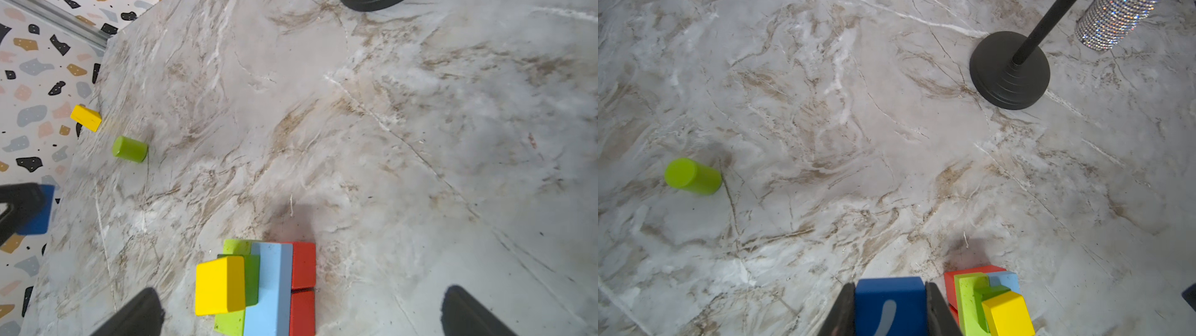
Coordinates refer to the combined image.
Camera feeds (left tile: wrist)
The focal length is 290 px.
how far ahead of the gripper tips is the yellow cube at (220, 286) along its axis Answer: ~0.06 m
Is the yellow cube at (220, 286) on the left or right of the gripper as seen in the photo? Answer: left
